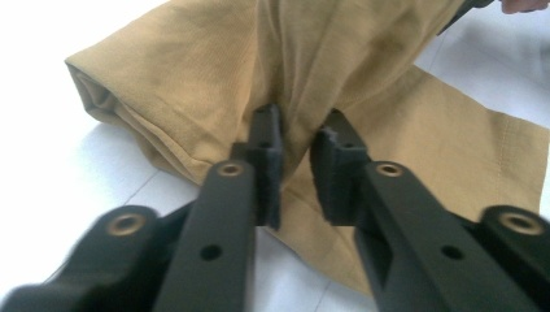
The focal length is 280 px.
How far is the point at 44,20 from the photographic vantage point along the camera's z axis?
0.160 meters

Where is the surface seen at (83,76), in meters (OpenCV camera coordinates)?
(-0.079, -0.033, 0.115)

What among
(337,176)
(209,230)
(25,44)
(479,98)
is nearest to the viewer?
(209,230)

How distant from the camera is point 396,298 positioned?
60 mm

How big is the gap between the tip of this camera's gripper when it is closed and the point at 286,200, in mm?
31

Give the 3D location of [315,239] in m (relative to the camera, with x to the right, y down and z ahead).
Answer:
(0.018, 0.036, 0.122)

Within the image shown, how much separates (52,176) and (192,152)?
67mm

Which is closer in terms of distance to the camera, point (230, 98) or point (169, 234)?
point (169, 234)

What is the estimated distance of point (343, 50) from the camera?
0.289 feet

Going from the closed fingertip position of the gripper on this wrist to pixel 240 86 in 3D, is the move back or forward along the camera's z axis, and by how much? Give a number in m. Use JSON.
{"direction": "forward", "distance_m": 0.031}

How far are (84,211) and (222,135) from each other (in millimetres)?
67

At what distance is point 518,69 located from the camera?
23.3 centimetres

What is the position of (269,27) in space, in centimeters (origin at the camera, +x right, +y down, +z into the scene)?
(-0.2, -4.3, 9.3)

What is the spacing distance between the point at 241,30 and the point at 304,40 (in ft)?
0.273

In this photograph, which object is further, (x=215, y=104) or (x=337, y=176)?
(x=215, y=104)

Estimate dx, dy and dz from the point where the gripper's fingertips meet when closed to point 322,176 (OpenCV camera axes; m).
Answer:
(0.011, 0.011, -0.014)

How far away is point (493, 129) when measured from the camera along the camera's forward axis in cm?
18.6

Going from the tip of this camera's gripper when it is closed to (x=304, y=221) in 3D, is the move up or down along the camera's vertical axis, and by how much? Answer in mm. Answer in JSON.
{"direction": "down", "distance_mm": 33}

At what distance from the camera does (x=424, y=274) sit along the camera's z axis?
0.160 ft

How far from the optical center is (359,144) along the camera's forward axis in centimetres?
8.3

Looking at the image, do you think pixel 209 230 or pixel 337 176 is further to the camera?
pixel 337 176

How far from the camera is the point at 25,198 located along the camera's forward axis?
11.7 cm

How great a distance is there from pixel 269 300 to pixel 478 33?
27.6 cm

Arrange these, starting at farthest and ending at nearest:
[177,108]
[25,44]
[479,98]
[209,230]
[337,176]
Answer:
1. [479,98]
2. [25,44]
3. [177,108]
4. [337,176]
5. [209,230]

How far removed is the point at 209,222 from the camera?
6.0cm

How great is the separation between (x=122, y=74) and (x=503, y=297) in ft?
0.444

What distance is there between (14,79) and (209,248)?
15.5 centimetres
